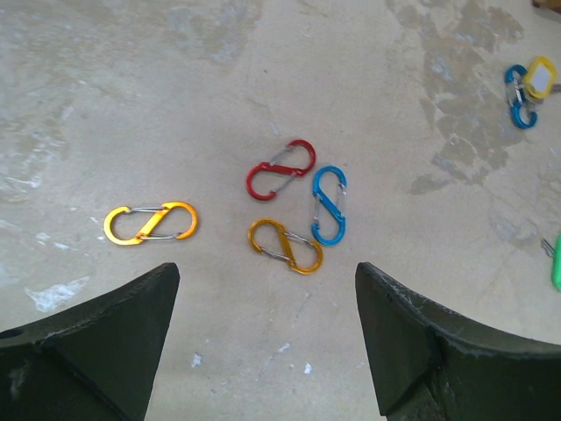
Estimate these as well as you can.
If the photo is flipped horizontally, on which side of the yellow-tagged key at x=540, y=78 would the blue clip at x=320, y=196 appear: right or left?
Right

If the blue clip were knocked directly away from the yellow-tagged key at x=540, y=78, would it slide toward the right or left edge of the picture?
Left

With a gradient filter shading the lower part of the frame, which of the blue clip or the yellow-tagged key at x=540, y=78 receives heavier shading?
The blue clip

